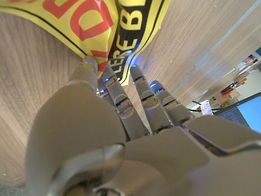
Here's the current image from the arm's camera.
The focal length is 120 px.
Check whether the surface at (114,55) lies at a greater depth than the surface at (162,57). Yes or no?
no
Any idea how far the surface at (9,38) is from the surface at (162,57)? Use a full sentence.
A straight line from the surface at (9,38) to the surface at (162,57) would be 182mm long.
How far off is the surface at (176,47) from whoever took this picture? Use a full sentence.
Relative to the camera, the surface at (176,47) sits at a depth of 199mm.
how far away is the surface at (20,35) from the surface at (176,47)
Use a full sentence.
The estimated distance from the surface at (20,35) to the surface at (176,47) is 190mm.
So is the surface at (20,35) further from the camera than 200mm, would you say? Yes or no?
no
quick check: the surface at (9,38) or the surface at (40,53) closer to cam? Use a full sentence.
Between the surface at (9,38) and the surface at (40,53), the one more in the foreground is the surface at (9,38).
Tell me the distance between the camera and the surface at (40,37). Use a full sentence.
The depth of the surface at (40,37) is 104mm.
